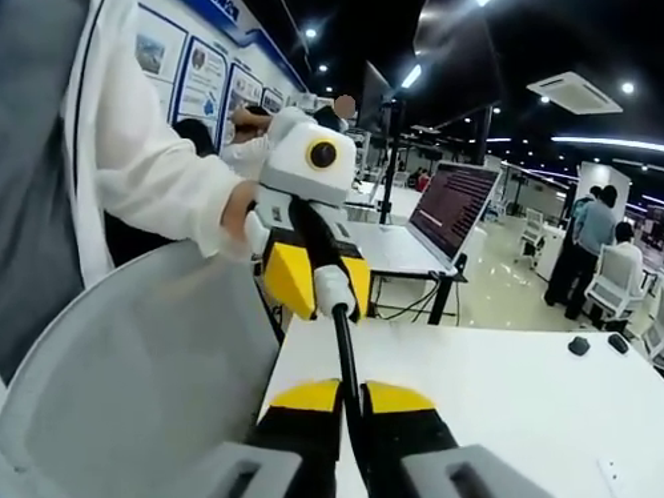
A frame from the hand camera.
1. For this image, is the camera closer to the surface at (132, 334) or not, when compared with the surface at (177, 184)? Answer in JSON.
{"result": true}
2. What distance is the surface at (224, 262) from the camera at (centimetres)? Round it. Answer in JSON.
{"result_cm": 41}
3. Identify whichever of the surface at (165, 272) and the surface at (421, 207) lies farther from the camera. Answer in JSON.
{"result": "surface at (421, 207)"}
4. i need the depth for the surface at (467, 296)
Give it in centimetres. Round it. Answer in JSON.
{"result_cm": 261}
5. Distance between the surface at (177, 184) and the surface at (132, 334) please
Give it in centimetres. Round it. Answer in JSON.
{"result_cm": 18}
